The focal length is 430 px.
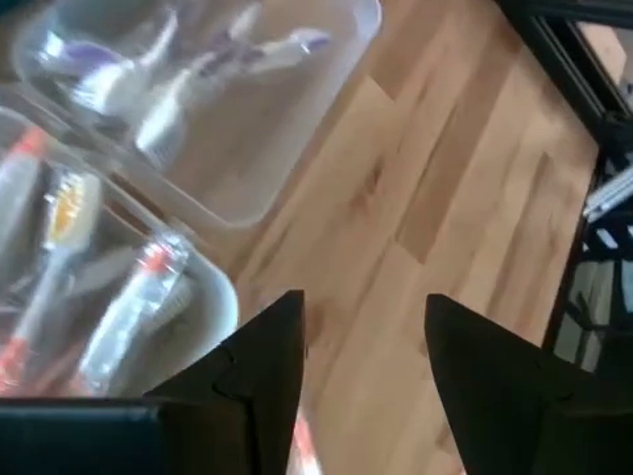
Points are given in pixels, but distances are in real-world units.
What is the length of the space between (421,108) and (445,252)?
130mm

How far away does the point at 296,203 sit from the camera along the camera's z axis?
30.4 centimetres

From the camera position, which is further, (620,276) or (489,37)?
(620,276)

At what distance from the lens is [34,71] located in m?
0.174

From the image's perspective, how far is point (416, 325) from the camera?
351mm

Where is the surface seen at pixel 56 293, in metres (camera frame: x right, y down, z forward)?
(-0.096, 0.021, 0.159)

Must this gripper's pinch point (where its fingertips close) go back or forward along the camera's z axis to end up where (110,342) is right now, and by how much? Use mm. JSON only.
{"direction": "forward", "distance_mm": 65}

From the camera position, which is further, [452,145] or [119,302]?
[452,145]

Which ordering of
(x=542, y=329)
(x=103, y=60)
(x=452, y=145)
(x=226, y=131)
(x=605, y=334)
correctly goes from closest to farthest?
(x=103, y=60) → (x=226, y=131) → (x=452, y=145) → (x=542, y=329) → (x=605, y=334)

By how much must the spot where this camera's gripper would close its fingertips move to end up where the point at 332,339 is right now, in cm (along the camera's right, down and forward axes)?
(0.0, 5.4, 20.0)

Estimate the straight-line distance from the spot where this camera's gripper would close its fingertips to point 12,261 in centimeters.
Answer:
12.9

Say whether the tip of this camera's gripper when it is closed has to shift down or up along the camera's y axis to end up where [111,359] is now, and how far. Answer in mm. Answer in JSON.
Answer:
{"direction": "down", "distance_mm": 30}

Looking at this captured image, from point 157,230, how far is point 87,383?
0.068m

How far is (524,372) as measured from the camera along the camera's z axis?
0.209 ft

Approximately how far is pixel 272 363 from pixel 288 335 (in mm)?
12

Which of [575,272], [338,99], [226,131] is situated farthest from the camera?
[575,272]

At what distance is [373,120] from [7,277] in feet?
0.901

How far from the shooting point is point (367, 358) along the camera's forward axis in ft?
1.059

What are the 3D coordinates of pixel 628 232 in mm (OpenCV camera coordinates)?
(462, -7, 616)

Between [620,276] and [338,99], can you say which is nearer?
[338,99]

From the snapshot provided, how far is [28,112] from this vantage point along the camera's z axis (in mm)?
163

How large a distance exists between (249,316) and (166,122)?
140mm

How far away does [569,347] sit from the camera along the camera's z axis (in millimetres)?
1934

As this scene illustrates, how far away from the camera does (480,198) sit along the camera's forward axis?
40.9 centimetres

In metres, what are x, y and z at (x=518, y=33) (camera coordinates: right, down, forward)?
(0.225, -0.227, 0.468)

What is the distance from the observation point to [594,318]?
204.7cm
